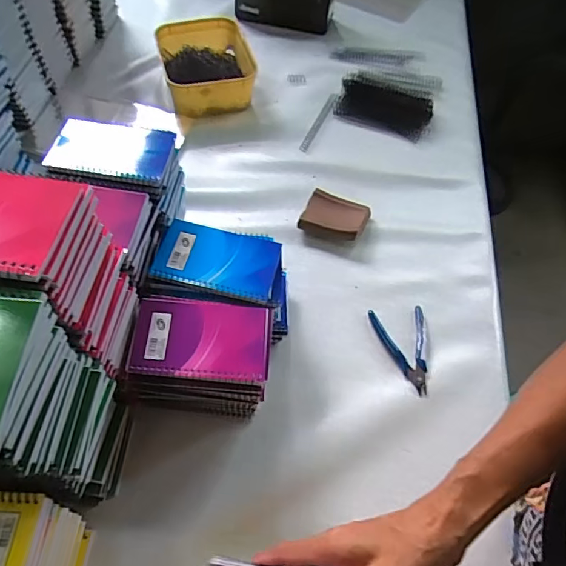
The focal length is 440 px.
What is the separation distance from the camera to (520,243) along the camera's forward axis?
1.969m

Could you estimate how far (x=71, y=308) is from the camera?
0.314 m

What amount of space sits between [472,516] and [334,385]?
238mm

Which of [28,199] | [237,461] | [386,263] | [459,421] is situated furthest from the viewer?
[386,263]

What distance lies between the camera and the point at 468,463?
1.083 ft

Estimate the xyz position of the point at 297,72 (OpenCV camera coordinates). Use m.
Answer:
(0.024, -0.409, 0.883)

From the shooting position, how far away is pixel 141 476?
455 millimetres

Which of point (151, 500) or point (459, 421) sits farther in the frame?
point (459, 421)

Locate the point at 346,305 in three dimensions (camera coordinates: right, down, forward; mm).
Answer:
(84, 31, 611)

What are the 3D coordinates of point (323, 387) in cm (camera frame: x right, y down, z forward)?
(4.7, 12.6, 53.6)

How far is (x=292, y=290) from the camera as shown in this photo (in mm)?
614

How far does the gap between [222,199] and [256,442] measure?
0.373 meters

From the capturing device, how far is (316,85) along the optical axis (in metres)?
0.878

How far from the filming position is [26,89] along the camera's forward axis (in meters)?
0.692

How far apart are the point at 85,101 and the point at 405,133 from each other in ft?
1.937

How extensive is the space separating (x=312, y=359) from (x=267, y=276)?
0.141 metres

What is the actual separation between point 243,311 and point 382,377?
20.4cm

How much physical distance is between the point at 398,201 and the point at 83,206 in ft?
1.754

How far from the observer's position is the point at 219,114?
2.639 feet

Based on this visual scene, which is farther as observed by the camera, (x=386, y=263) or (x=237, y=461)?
(x=386, y=263)

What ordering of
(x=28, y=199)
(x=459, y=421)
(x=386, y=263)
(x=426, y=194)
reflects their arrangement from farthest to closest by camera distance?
(x=426, y=194) > (x=386, y=263) > (x=459, y=421) > (x=28, y=199)

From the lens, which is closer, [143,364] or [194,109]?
[143,364]

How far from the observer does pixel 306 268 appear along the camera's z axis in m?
0.637
